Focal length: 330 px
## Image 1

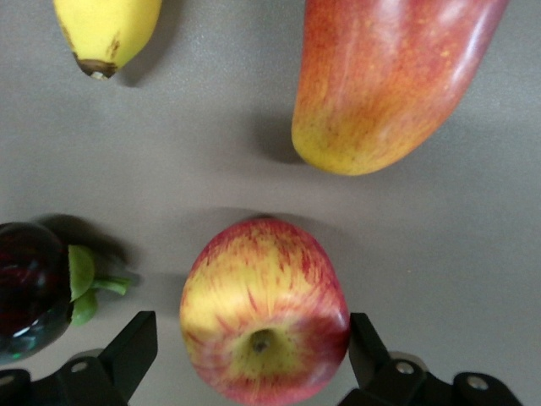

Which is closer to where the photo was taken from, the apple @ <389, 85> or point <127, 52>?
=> the apple @ <389, 85>
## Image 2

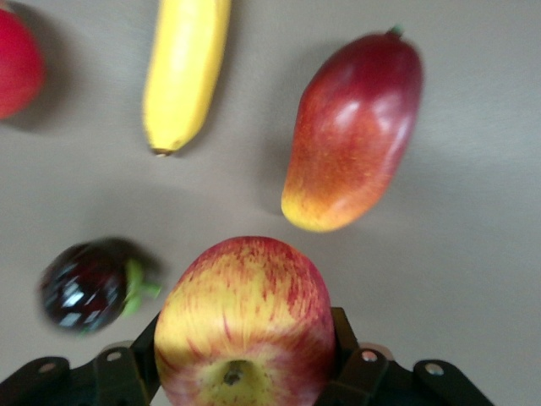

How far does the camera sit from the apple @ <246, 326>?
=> 10.5 cm
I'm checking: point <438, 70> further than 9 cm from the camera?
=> yep
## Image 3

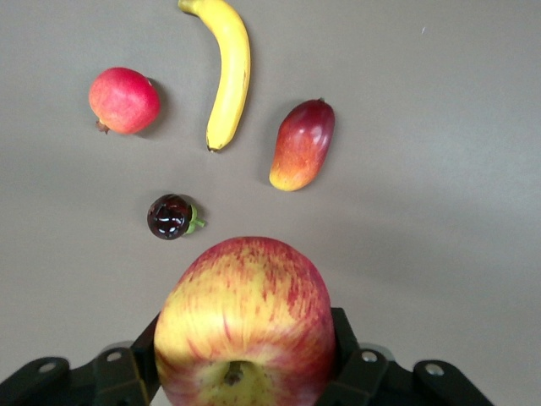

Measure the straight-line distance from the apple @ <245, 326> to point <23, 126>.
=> 51.7 cm
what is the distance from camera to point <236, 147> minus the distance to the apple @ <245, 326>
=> 35.1 cm
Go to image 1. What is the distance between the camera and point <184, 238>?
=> 17.7 cm
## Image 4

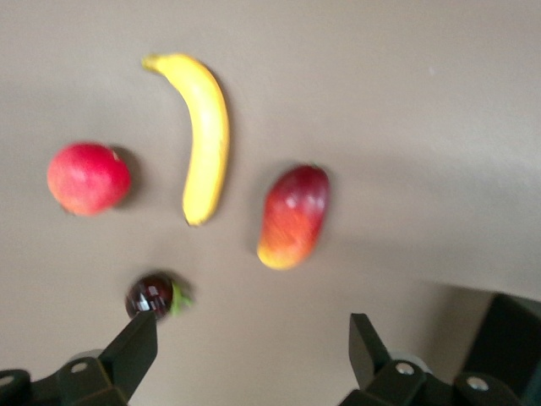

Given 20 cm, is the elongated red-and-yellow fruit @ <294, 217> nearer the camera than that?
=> nope
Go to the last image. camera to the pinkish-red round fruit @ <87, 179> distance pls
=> 33.4 cm
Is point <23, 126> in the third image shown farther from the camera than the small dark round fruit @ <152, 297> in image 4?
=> yep
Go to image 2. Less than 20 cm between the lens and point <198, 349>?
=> yep
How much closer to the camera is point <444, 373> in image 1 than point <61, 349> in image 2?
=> 7.1 cm
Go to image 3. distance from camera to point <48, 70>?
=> 44.0 cm
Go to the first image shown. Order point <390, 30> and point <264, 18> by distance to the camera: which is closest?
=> point <390, 30>
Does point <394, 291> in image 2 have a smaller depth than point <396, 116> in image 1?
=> nope
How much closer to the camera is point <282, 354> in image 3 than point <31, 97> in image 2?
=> 9.9 cm
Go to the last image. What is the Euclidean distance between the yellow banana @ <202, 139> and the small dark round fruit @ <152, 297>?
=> 18.9 cm
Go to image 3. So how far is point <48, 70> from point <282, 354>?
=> 51.1 cm
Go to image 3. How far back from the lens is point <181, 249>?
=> 49.1 cm
